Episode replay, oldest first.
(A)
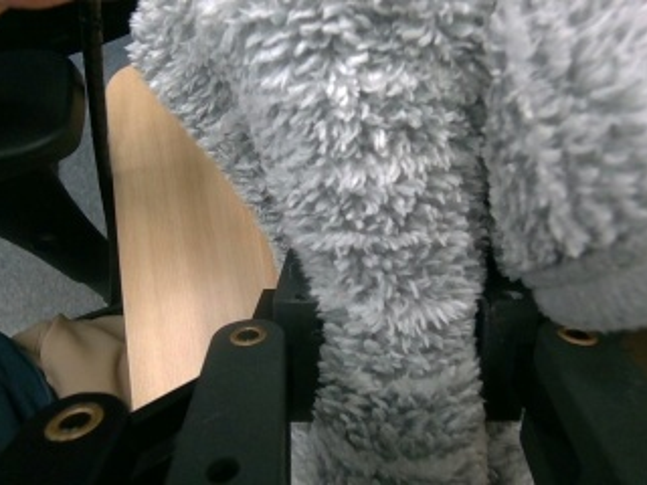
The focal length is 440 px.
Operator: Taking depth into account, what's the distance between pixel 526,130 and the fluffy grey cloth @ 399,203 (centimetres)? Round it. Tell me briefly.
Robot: Around 2 cm, point to point.
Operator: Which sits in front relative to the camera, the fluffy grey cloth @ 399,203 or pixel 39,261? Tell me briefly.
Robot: It looks like the fluffy grey cloth @ 399,203 is nearer.
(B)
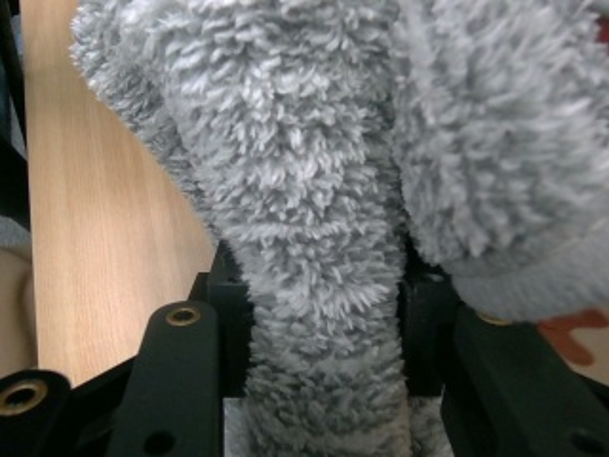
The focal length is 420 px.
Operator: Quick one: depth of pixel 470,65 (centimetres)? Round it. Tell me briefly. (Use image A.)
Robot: That's 6 cm.
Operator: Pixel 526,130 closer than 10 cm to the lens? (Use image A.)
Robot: Yes.
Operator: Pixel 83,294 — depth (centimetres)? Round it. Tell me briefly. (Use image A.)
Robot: 109 cm from the camera.
